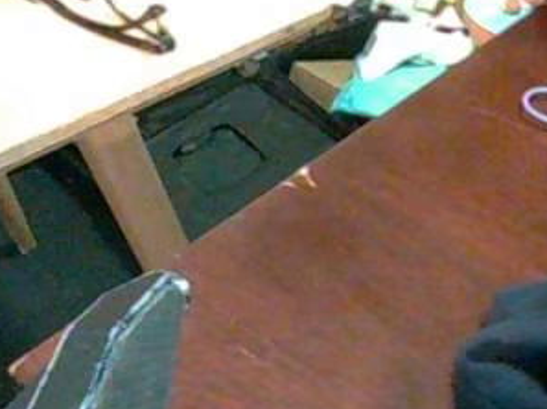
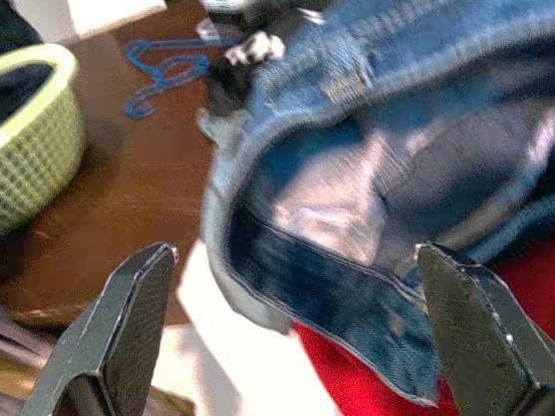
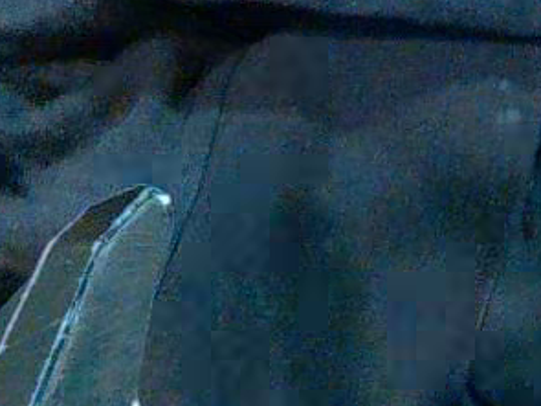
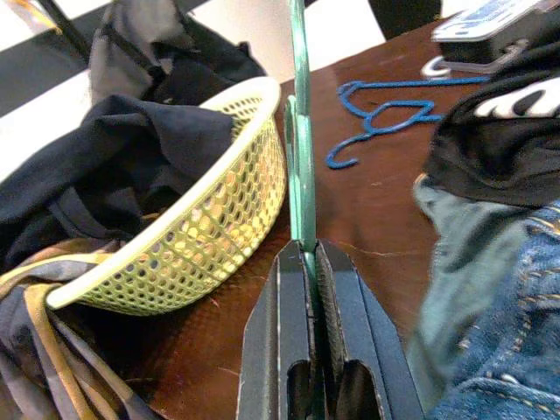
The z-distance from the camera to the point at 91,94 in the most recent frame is 72.8 cm.
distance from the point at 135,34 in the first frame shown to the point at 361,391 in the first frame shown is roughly 28.9 cm
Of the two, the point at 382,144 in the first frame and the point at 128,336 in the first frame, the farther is the point at 382,144 in the first frame.
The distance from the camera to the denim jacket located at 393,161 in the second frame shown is 16.7 cm.
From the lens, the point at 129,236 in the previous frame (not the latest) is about 9.7 cm away.
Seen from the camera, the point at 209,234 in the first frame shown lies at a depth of 38.2 cm.
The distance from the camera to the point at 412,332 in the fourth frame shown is 19.3 cm.
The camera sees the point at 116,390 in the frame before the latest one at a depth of 9.1 cm.
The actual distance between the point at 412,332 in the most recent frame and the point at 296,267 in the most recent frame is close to 13.8 cm.
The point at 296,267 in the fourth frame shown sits 8.7 cm from the camera.
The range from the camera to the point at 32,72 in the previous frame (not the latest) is 21.7 cm.
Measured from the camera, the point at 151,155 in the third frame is 20.7 cm away.
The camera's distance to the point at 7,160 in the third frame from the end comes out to 32.1 cm.
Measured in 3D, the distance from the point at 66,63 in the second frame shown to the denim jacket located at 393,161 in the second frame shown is 36.1 cm.
